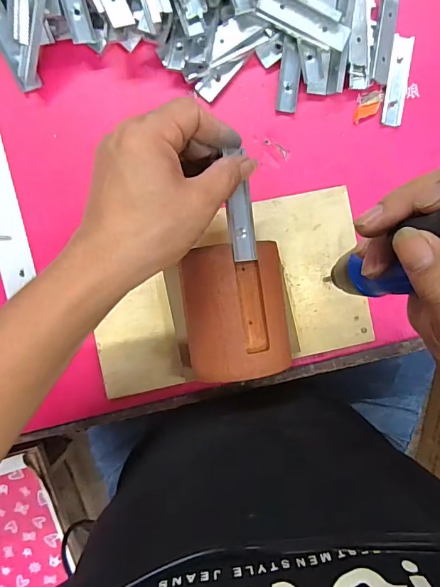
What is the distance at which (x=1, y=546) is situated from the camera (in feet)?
2.16

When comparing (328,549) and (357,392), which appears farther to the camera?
(357,392)

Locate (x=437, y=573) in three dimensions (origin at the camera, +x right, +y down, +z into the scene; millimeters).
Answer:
(98, 126, 175)

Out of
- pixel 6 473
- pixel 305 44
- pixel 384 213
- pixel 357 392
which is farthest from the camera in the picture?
pixel 6 473

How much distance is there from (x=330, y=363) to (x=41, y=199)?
0.976ft

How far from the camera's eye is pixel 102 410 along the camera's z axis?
386 mm

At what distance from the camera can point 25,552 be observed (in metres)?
0.65

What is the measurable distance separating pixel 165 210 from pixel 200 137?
7.1 cm

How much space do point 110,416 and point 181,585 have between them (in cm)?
22.0

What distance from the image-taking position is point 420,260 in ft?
0.55

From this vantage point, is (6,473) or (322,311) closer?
(322,311)

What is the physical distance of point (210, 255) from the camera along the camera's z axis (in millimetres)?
294

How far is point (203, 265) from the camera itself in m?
0.30

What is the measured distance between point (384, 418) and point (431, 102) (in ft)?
1.11

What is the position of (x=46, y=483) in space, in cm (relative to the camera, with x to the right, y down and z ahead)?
(-25.1, 28.1, 64.8)

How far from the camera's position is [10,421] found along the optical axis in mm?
253

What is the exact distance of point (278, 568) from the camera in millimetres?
193

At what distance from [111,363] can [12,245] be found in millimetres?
132

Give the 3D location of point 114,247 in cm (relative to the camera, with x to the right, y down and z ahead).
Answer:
(-5.4, -2.4, 22.9)

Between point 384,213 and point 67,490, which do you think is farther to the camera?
point 67,490

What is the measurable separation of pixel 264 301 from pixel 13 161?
0.25 metres

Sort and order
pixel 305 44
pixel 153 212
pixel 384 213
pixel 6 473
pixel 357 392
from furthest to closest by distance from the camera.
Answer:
pixel 6 473 → pixel 357 392 → pixel 305 44 → pixel 153 212 → pixel 384 213

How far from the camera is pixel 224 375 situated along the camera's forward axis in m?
0.30
